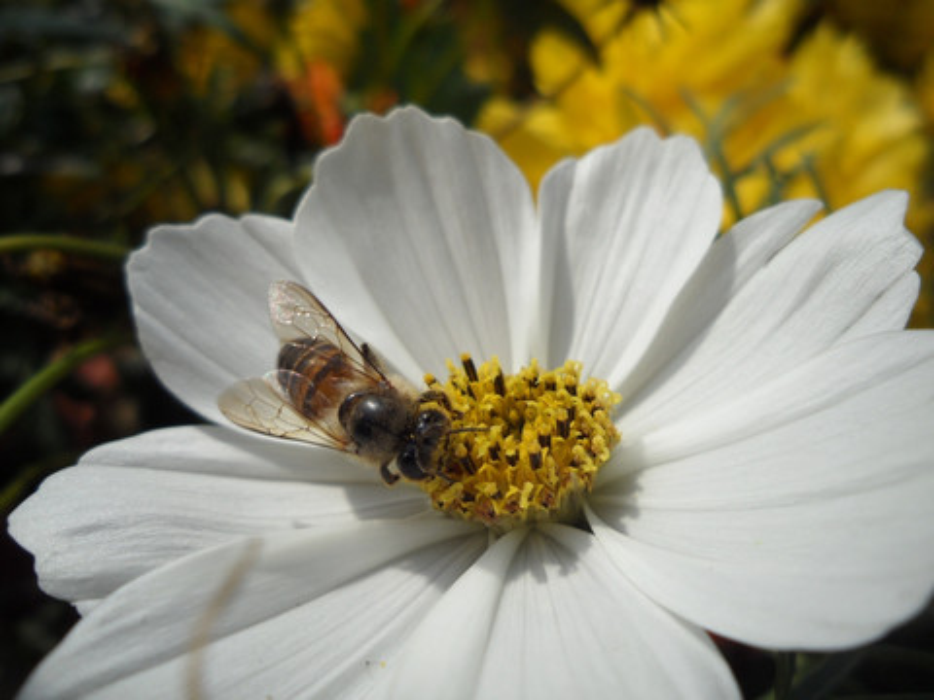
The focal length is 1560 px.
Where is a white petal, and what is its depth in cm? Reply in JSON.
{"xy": [174, 510], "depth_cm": 9.8}
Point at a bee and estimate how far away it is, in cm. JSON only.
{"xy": [337, 393], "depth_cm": 10.4}
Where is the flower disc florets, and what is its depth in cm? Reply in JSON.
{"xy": [520, 442], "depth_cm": 10.7}
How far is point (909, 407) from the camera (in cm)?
8.8
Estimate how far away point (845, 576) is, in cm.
8.3
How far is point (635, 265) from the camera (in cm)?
10.7
